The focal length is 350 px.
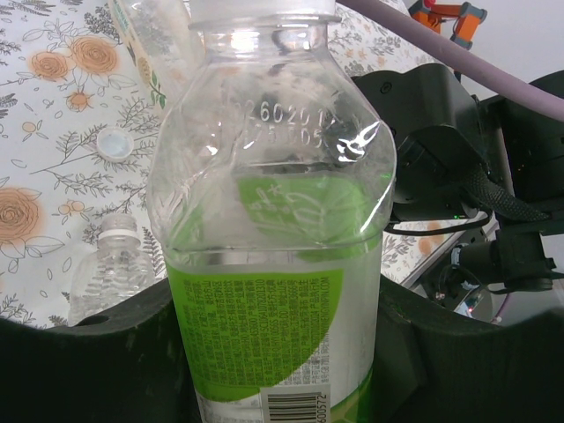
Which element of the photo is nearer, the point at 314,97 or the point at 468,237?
the point at 314,97

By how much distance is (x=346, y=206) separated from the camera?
70mm

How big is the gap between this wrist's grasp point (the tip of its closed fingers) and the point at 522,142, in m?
0.157

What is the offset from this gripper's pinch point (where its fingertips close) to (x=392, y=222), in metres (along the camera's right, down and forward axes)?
(0.084, -0.011, 0.108)

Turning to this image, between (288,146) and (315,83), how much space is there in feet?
0.056

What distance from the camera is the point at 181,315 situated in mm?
80

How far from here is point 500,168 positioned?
0.685 ft

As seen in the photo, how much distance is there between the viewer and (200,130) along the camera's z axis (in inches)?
3.02

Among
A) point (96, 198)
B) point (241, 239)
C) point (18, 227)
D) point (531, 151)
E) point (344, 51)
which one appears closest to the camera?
point (241, 239)

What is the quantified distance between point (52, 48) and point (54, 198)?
0.145 m

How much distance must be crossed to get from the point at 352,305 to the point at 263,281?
2.1cm

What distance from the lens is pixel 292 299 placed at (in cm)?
7.3

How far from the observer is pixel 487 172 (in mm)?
181

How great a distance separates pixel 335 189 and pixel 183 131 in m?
0.037

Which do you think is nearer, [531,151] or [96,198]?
[531,151]

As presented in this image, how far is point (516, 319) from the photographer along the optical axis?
59.5 cm

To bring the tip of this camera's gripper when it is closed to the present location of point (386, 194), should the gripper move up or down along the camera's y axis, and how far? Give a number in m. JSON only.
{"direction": "up", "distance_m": 0.023}

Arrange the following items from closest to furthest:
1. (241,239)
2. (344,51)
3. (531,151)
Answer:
(241,239), (531,151), (344,51)

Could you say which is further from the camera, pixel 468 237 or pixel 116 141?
pixel 468 237

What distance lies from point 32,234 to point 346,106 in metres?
0.288

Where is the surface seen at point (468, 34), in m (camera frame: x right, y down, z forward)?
(0.382, -0.357, 0.688)

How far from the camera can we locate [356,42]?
1.853ft

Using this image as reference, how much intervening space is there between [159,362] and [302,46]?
0.258 ft

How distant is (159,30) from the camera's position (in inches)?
14.90

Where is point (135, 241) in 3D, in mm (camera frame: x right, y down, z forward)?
(-118, 24, 283)

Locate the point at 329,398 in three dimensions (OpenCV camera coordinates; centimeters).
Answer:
(1.2, 4.5, 8.2)

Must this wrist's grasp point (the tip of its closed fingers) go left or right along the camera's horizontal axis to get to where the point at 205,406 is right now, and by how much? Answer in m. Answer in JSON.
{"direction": "left", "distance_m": 0.020}
